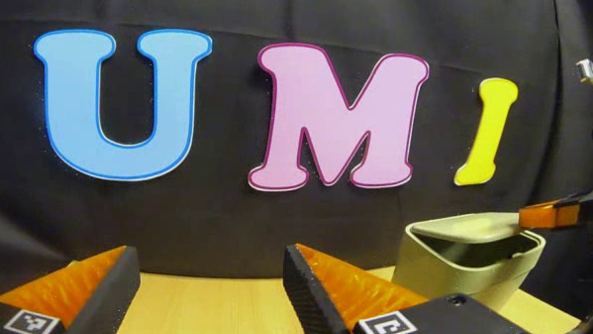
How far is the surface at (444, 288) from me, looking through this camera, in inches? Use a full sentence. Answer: In this image, the depth of the surface at (444, 288) is roughly 14.5 inches.
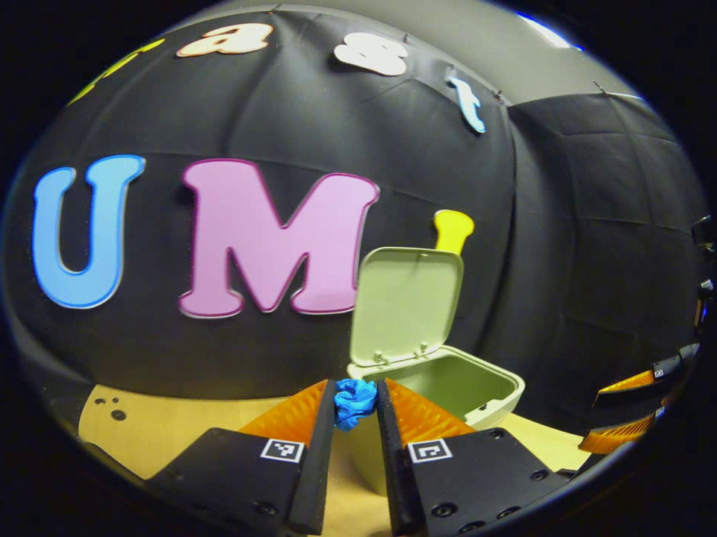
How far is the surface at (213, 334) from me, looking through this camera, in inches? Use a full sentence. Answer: In this image, the depth of the surface at (213, 334) is roughly 14.3 inches.
